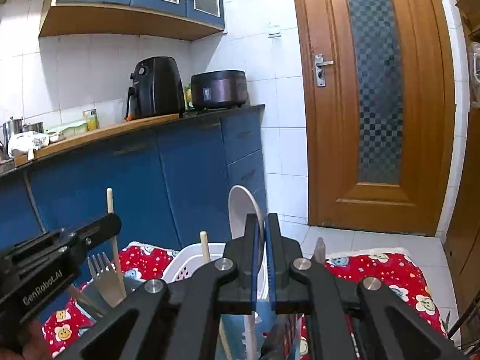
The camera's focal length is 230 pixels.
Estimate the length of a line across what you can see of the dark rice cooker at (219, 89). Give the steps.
True size ≈ 31.8 cm
Opposite edges: (190, 93), (247, 86)
Apparent size = √((247 - 190)² + (93 - 86)²) = 57 px
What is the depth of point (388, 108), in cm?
104.2
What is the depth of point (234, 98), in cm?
117.4
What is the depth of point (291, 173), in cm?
143.1
